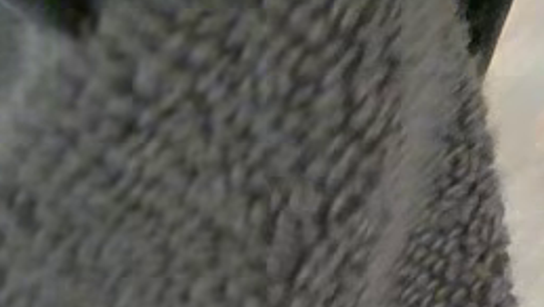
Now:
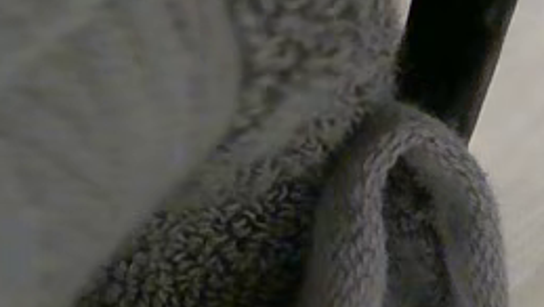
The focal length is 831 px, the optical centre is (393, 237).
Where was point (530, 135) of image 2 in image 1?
out of view
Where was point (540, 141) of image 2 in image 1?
out of view
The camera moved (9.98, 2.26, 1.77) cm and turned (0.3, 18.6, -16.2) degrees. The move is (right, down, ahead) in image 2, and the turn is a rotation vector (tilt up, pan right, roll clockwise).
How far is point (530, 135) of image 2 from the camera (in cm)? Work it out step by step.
Same point in image 1: out of view, so can't triangulate
Depth: about 64.6 cm
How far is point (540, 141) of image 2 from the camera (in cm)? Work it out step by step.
Same point in image 1: out of view, so can't triangulate
Depth: about 64.1 cm
